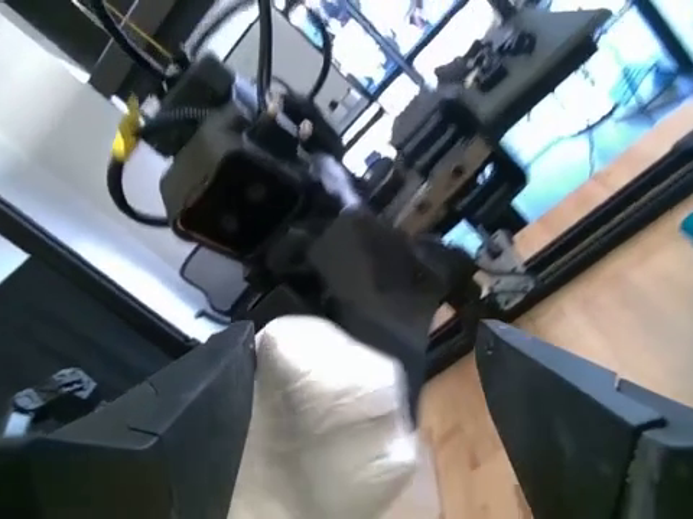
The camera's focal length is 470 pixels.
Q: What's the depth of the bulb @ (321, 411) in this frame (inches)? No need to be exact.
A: 4
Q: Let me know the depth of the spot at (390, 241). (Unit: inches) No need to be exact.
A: 7
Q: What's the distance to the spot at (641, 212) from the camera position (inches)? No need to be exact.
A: 23
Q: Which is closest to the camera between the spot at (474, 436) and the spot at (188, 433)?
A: spot at (188, 433)
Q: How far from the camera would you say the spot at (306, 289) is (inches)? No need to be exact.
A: 8
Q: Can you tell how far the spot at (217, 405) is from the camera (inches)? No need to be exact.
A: 3
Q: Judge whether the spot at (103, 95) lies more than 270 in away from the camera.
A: No
